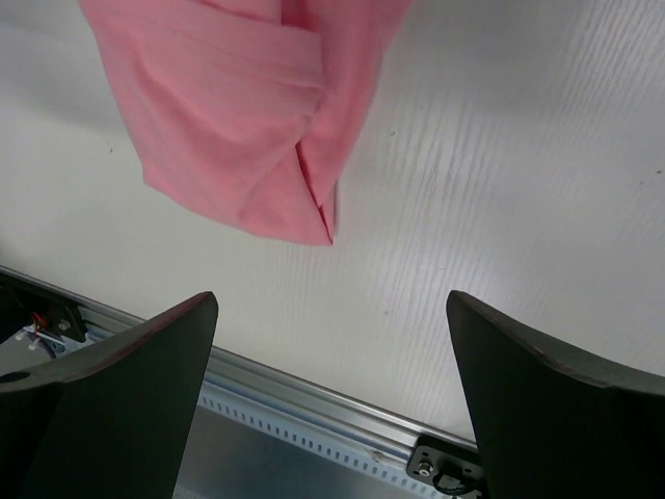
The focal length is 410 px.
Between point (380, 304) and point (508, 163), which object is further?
point (380, 304)

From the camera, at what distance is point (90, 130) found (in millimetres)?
302

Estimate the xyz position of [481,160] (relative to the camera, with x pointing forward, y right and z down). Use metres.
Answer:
(0.213, 0.078, -0.050)

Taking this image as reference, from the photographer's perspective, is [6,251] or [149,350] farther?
[6,251]

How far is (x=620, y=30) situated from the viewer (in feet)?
0.537

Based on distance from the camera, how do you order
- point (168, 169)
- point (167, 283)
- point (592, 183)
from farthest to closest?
point (167, 283) → point (168, 169) → point (592, 183)

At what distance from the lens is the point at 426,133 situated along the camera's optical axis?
0.215 metres

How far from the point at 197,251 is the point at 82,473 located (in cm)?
27.7

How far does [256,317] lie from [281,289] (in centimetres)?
5.1

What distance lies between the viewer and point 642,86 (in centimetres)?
17.1

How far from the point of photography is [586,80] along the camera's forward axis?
0.177m

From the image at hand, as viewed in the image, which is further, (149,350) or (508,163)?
(508,163)

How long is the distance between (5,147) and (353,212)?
0.319 meters

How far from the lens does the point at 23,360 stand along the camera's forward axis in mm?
639

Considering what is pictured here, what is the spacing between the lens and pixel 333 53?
193 mm

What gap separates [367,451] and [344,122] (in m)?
0.344

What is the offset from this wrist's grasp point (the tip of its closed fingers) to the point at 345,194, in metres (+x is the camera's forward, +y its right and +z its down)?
(0.107, 0.009, -0.055)

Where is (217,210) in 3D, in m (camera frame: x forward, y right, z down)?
(0.262, -0.075, -0.029)

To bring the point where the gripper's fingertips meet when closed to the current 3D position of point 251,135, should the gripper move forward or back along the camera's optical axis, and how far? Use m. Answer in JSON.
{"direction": "forward", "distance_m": 0.068}

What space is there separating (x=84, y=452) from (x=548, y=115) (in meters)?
0.214

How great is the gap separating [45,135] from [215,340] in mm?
232

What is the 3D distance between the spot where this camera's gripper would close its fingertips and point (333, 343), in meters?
0.205

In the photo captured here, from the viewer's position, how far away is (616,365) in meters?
0.080

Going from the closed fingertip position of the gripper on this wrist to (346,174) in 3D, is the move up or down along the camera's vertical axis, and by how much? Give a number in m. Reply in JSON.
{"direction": "up", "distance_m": 0.067}

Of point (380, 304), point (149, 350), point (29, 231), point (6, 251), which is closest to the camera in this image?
point (149, 350)

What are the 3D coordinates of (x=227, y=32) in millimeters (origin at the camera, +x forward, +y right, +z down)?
(195, -52, -108)

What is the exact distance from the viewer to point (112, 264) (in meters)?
0.397
